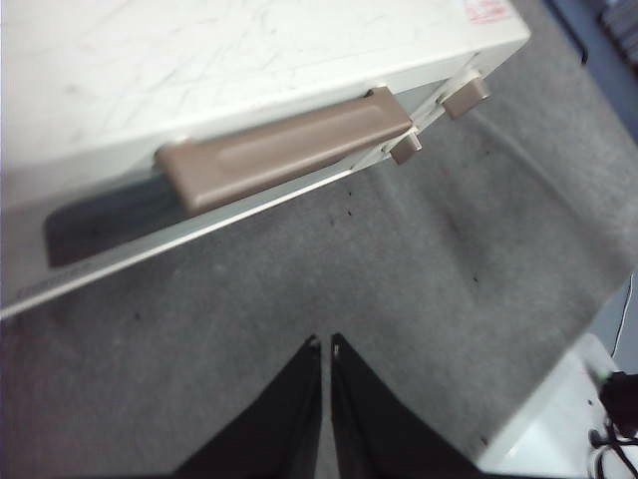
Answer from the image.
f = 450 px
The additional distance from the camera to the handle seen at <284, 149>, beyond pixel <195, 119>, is 0.027 m.
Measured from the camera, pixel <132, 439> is 0.303 m away.
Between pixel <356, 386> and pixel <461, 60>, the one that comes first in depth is pixel <356, 386>.
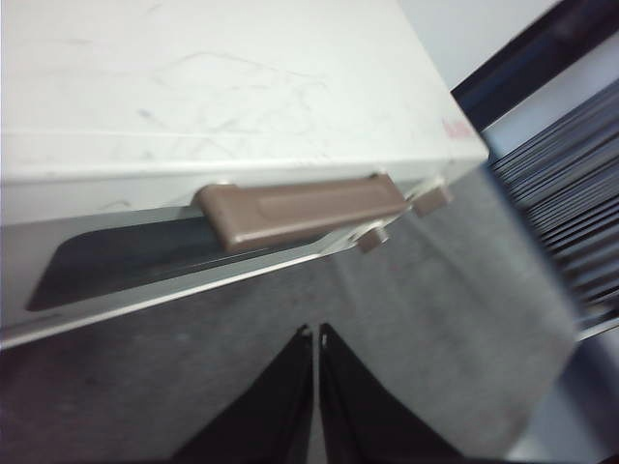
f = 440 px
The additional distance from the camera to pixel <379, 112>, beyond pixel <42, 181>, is 0.145 m.
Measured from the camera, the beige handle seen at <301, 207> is 0.200 m away.
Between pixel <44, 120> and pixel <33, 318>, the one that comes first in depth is pixel <44, 120>.
